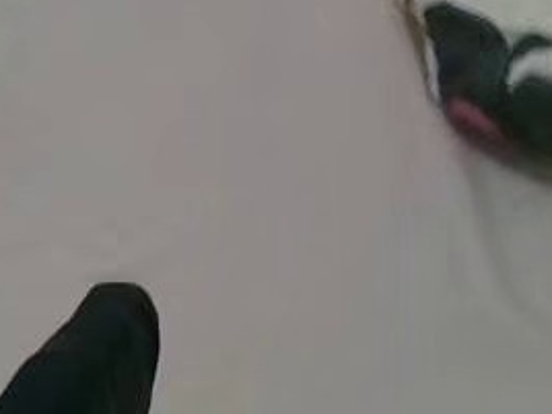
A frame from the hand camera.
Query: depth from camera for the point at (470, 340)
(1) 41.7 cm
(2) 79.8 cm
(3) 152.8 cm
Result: 1
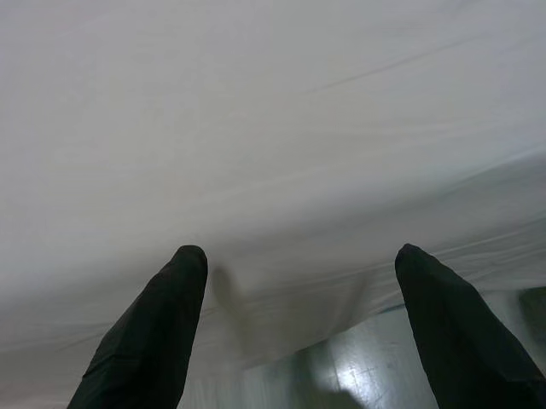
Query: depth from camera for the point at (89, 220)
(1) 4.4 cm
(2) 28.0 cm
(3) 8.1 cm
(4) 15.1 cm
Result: 4
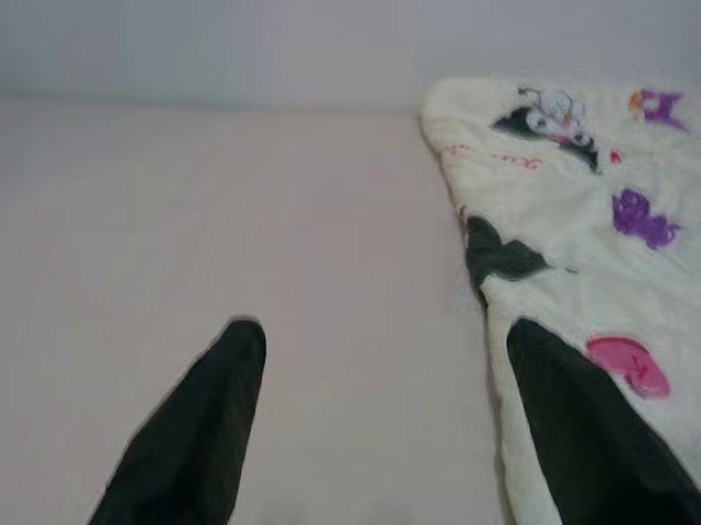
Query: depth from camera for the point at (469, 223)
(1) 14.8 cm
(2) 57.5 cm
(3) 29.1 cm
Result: 2
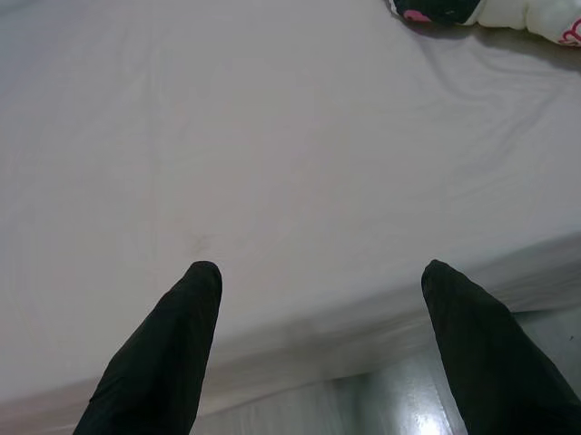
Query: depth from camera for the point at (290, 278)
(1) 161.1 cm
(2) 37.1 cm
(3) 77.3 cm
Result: 2
